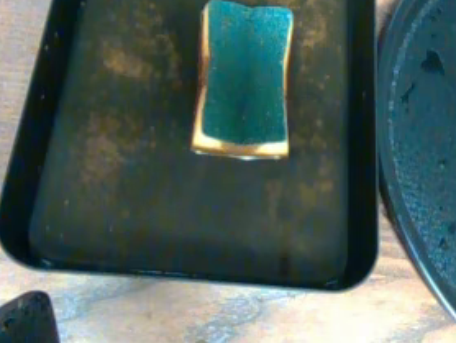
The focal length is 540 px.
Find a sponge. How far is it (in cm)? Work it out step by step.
Location: (245, 45)
Edge pixels: (239, 156), (251, 7)
Apparent size = √((251 - 239)² + (156 - 7)²) = 149 px
Physical size ≈ 9.1 cm
Distance from the camera = focal length × physical size / apparent size = 540 × 9.1 / 149 = 33.0 cm
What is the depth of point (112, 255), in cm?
28.2
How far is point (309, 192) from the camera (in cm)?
31.6
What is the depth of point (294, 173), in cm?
31.9
